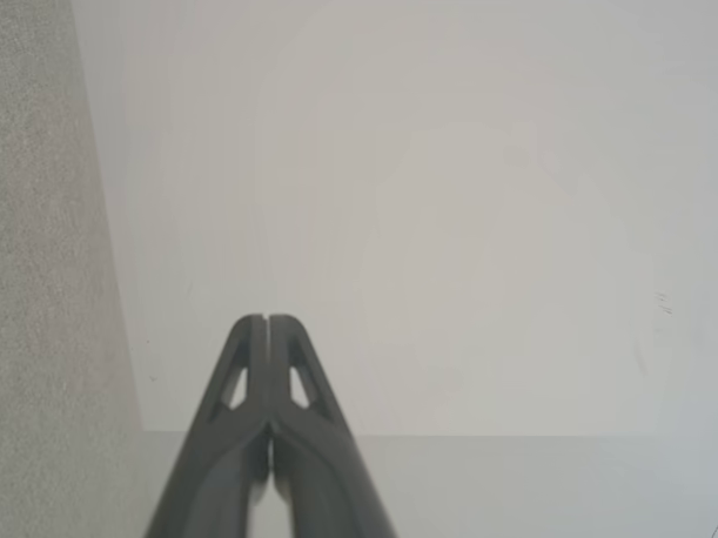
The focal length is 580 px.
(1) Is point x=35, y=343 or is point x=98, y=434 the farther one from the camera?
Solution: point x=98, y=434
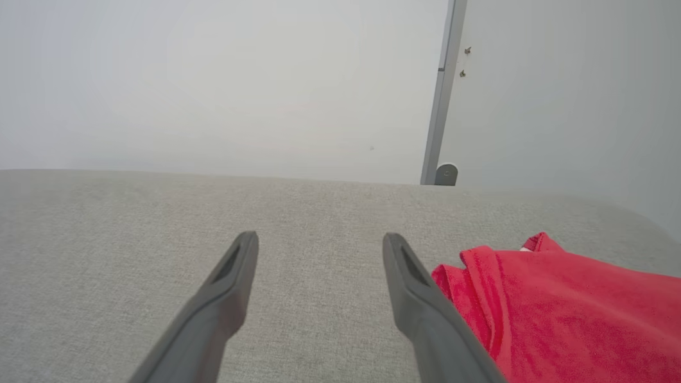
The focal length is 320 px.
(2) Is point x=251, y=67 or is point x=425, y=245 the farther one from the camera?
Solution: point x=251, y=67
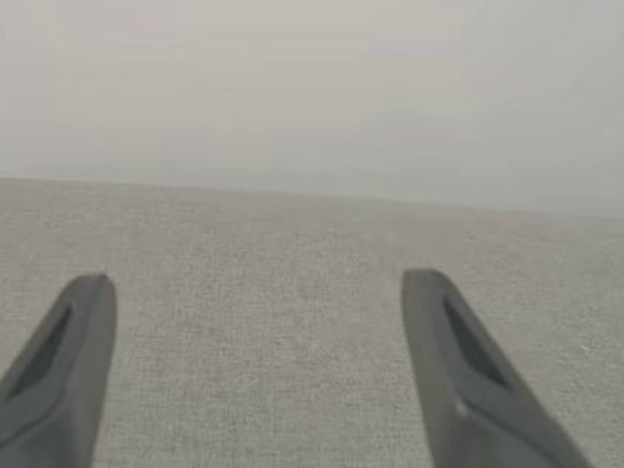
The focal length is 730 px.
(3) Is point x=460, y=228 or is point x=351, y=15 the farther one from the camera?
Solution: point x=351, y=15
